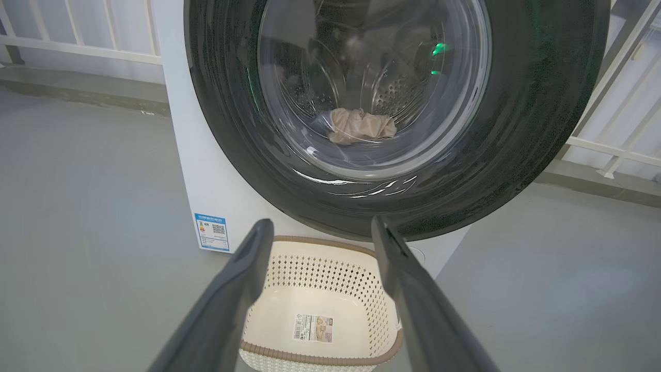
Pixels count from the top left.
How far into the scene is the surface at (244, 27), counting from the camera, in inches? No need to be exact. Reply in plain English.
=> The range from the camera to the surface at (244, 27) is 13 inches.
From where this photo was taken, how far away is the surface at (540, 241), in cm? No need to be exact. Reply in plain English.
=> Along the camera's viewing axis, the surface at (540, 241) is 87 centimeters out.
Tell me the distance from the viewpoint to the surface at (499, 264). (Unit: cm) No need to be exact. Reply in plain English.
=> The depth of the surface at (499, 264) is 74 centimeters.
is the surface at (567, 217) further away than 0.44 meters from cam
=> yes
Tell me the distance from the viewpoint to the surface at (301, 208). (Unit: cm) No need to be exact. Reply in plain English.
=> The estimated depth of the surface at (301, 208) from the camera is 44 centimeters.
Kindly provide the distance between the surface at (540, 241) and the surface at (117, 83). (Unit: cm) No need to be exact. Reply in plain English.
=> Between the surface at (540, 241) and the surface at (117, 83), the distance is 184 centimeters.
